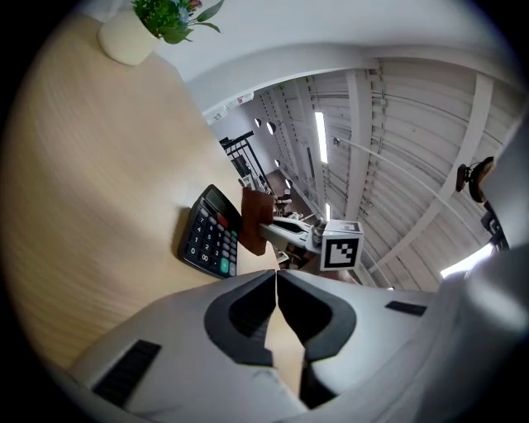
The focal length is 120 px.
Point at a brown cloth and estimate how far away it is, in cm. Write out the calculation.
Position in the image: (254, 221)
Edge pixels: (242, 220), (271, 223)
Apparent span = sqrt((271 - 242)^2 + (223 - 220)^2) = 29 px
Real span: about 6.3 cm
Depth = focal length * real span / apparent span = 120 * 6.3 / 29 = 26.1 cm
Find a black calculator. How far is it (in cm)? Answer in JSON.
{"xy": [211, 242], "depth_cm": 19.0}
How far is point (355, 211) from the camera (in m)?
3.41
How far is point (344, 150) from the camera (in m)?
2.73
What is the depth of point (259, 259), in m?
0.43
